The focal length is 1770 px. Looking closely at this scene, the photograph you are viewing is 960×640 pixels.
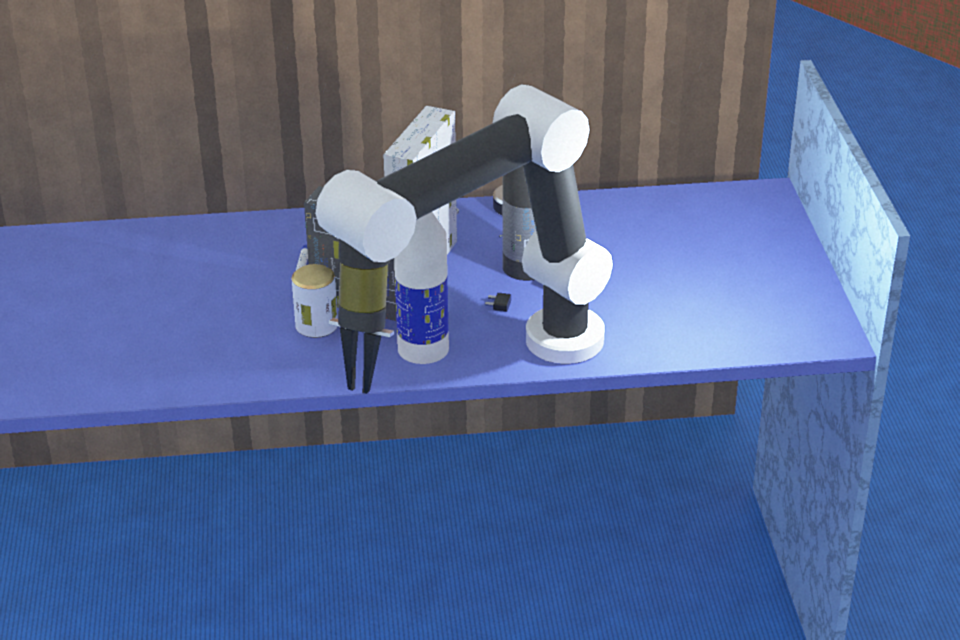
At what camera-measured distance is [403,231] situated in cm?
262.0

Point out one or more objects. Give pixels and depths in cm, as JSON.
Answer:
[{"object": "can", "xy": [314, 300], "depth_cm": 302.0}]

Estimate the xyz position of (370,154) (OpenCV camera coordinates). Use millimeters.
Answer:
(-228, -345, 3685)

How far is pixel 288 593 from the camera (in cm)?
372.5

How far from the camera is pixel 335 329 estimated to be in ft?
10.12

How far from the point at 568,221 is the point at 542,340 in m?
0.25

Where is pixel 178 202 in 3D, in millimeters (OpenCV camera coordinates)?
(-632, -246, 3702)

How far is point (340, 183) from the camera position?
8.584ft

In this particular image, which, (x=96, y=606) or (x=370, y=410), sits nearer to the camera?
(x=96, y=606)

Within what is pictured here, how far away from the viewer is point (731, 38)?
3.62 m

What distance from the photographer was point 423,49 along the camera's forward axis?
355.7 centimetres

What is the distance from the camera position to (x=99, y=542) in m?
3.86

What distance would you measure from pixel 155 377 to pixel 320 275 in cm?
32.8

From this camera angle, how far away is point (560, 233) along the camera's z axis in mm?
2863

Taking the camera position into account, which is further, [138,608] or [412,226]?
[138,608]

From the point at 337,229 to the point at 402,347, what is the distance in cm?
44.5

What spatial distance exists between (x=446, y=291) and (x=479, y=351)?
0.14m

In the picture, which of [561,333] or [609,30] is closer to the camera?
[561,333]
